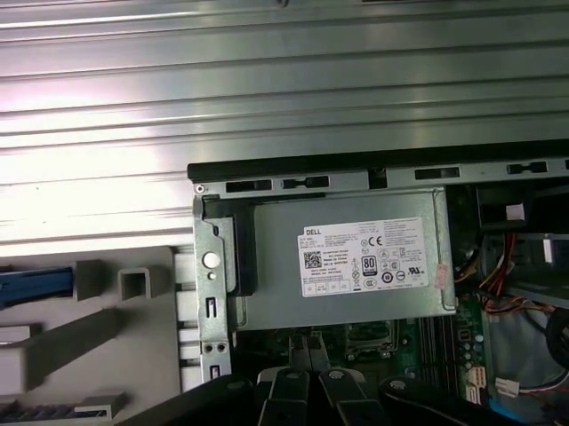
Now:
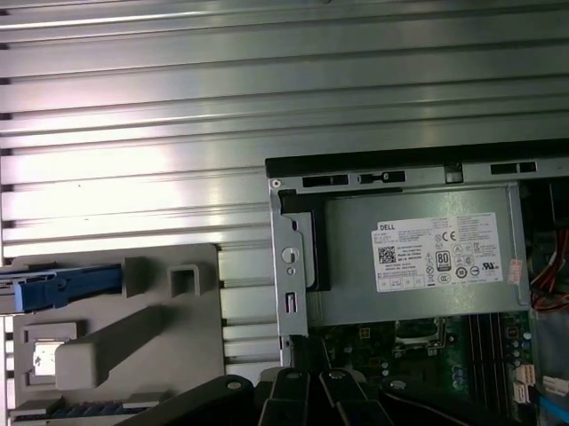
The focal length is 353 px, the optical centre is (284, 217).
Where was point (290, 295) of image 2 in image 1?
[210, 300]
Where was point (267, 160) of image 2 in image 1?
[190, 165]
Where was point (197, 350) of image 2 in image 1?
[153, 352]
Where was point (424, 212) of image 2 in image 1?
[350, 217]
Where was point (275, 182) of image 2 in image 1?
[198, 187]
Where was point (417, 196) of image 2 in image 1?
[343, 201]
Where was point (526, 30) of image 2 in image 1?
[483, 34]
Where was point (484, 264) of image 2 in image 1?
[409, 269]
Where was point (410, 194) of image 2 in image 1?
[336, 199]
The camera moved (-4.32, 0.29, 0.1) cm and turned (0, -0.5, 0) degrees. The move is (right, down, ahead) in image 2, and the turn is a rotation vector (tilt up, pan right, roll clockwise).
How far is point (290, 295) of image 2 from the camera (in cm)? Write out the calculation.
Match in image 1: (210, 300)
Lens distortion: small
With the camera's turn undone = (210, 300) rotated by (0, 0.5, 0) degrees = (213, 300)
Parallax in x = 213 − 290 = -77 px
Pixels from centre = 213 − 284 = -71 px
Depth = (focal length × move right − pixels from centre × move ahead) / parallax = (353 × (-4.32) − (-71) × 0.1) / (-77) = (-1524.96 − (-7.1)) / (-77) = -1517.86 / (-77) = 19.7 cm
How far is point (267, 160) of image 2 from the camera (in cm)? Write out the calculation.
Match in image 1: (190, 165)
Lens distortion: small
With the camera's turn undone = (190, 165) rotated by (0, 0.5, 0) degrees = (193, 165)
Parallax in x = 193 − 267 = -74 px
Pixels from centre = 193 − 284 = -91 px
Depth = (focal length × move right − pixels from centre × move ahead) / parallax = (353 × (-4.32) − (-91) × 0.1) / (-74) = (-1524.96 − (-9.1)) / (-74) = -1515.86 / (-74) = 20.5 cm
